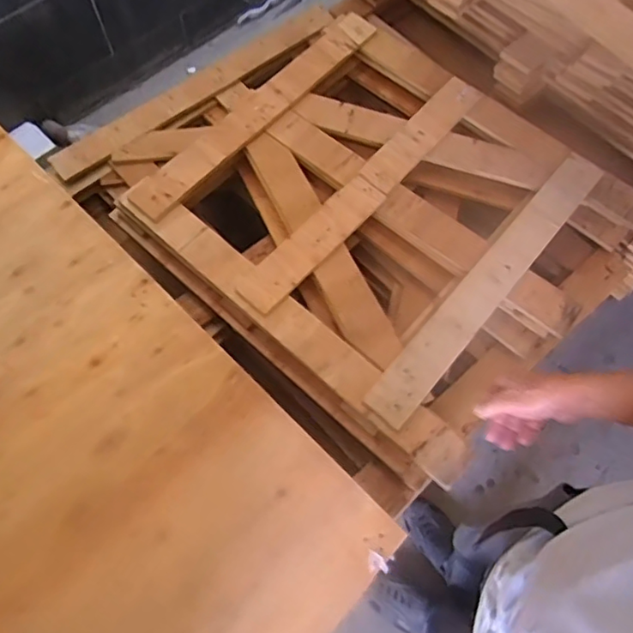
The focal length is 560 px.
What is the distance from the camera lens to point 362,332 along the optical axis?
1029 millimetres

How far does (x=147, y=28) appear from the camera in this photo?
2087 mm

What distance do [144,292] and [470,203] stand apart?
768 mm

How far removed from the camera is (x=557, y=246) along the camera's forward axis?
49.30 inches

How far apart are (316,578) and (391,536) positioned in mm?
116

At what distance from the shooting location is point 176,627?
736 mm

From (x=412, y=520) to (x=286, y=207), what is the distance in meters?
0.783

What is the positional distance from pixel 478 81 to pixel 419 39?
0.206m

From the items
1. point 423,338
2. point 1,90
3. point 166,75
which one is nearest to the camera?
point 423,338

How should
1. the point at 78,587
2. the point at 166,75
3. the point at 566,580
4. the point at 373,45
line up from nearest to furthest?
1. the point at 566,580
2. the point at 78,587
3. the point at 373,45
4. the point at 166,75

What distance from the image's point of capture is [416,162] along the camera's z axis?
118.0 centimetres

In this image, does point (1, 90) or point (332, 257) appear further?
point (1, 90)

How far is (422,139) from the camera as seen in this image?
3.926 ft

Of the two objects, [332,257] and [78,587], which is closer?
[78,587]

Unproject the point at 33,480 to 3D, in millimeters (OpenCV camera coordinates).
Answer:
(-388, 223, 787)

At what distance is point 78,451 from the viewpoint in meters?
0.798

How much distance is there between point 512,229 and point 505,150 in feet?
0.785

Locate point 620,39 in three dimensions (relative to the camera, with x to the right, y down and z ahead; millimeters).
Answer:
(498, -455, 894)

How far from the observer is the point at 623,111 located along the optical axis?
1247mm

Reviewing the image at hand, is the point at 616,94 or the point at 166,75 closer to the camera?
the point at 616,94

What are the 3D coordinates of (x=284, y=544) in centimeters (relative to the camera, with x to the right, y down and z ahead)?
(-4.3, 30.1, 77.3)

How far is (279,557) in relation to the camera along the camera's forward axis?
767 millimetres

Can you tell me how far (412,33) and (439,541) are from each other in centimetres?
133.1
